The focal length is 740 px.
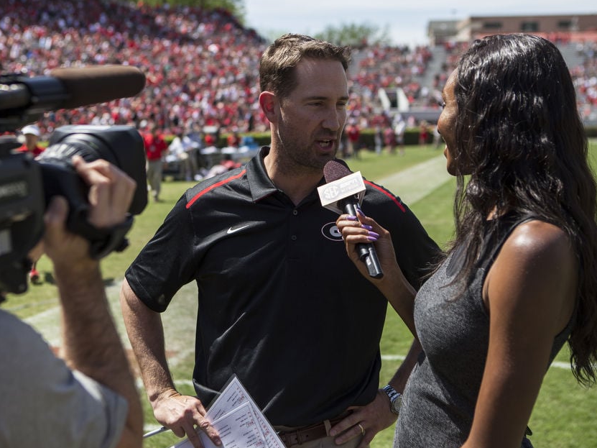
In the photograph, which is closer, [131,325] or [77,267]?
[77,267]

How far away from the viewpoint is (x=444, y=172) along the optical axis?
24887 millimetres

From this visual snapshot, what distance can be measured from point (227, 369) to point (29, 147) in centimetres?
822

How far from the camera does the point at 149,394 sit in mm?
2919

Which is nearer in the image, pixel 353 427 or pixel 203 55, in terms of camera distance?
pixel 353 427

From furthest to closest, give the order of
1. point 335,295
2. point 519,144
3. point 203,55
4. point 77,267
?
point 203,55 → point 335,295 → point 519,144 → point 77,267

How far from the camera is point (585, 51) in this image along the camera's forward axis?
6538cm

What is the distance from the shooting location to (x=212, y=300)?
291 cm

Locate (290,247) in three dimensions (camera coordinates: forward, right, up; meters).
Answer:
(2.83, -0.03, -0.09)

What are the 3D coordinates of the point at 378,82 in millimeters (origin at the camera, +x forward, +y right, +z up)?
(59296, 6392, 11351)

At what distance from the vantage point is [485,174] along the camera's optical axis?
2.05 m

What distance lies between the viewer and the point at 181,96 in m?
42.2

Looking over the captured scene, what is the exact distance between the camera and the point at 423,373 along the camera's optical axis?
2.33 m

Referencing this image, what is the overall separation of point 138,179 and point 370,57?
64045 mm

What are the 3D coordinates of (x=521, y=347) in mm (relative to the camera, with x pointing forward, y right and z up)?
(1842, 552, -307)

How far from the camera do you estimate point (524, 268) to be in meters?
1.81

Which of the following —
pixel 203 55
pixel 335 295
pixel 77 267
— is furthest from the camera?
pixel 203 55

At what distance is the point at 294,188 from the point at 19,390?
1.71m

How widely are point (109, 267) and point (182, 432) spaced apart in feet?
27.0

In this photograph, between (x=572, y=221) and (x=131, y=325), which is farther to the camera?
(x=131, y=325)

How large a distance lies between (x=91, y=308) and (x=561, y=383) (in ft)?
16.9

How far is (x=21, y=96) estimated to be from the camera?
161 centimetres

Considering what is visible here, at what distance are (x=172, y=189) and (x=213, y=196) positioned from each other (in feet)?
63.5
